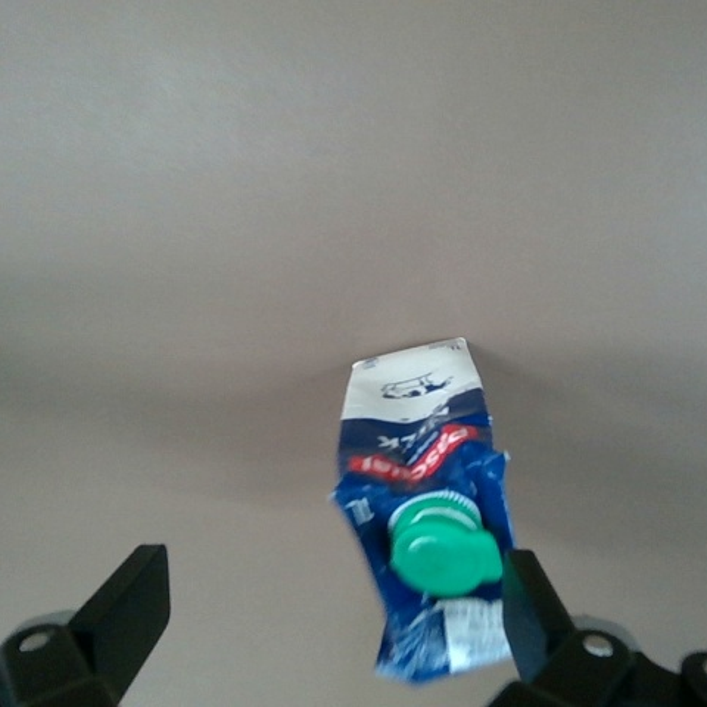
1. How much further along its pointing direction must the tool tip go to reach the level of the round green cap at (447,557) (inches)? Tell me briefly.
0.7 inches in the pointing direction.
2. Can you see if the round green cap at (447,557) is left of the fingertips?
No
